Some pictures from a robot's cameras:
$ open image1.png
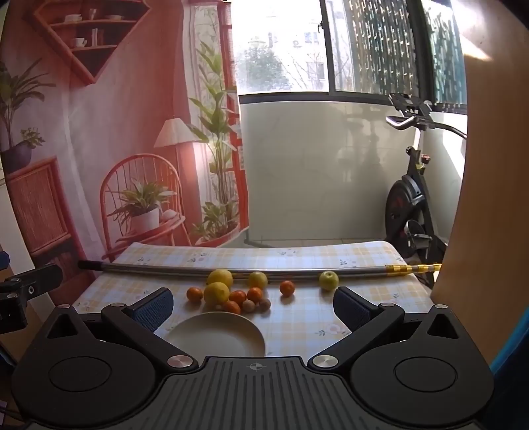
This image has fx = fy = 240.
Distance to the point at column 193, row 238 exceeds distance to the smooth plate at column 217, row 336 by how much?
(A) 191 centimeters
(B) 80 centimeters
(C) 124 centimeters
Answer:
B
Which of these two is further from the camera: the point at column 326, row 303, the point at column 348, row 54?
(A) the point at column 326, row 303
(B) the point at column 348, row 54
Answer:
B
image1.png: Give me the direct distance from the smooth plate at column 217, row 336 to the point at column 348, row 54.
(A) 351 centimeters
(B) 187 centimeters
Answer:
B
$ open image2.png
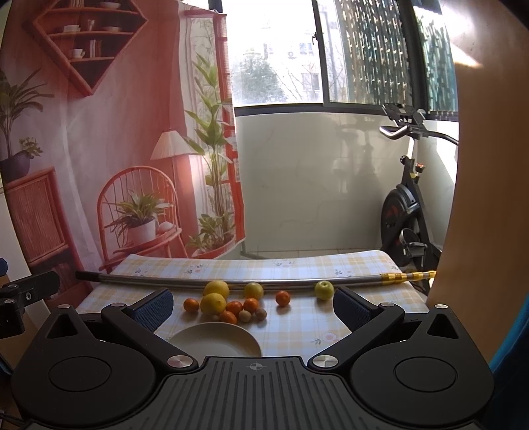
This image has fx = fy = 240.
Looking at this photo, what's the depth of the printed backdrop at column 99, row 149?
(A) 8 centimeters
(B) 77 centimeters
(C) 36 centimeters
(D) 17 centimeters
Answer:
B
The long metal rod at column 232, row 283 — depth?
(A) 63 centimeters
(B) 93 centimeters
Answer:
A
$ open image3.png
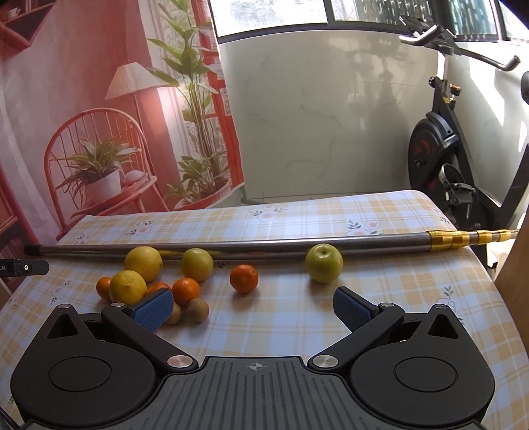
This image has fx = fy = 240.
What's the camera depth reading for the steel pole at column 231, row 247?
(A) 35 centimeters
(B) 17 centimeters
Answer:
A
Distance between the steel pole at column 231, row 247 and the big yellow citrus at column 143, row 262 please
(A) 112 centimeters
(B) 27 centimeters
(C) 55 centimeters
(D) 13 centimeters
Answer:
D
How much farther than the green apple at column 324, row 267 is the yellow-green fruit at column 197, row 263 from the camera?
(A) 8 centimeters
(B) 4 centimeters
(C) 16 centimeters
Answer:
B
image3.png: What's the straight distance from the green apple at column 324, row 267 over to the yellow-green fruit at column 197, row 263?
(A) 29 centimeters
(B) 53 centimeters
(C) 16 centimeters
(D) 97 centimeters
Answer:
C
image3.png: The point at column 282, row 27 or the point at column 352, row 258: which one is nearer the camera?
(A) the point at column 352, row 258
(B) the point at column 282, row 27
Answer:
A
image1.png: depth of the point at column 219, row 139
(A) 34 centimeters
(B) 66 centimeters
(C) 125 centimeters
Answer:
C
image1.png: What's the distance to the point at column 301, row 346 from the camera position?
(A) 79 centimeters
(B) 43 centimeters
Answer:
B
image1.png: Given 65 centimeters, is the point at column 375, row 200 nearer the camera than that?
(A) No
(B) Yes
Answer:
A
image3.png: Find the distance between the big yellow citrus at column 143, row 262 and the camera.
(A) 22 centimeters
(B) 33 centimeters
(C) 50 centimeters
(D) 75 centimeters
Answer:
B
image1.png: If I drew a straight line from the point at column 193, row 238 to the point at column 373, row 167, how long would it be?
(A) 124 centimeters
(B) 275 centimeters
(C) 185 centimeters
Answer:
A
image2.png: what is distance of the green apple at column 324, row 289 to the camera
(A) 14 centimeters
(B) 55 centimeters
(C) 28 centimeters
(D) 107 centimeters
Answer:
B
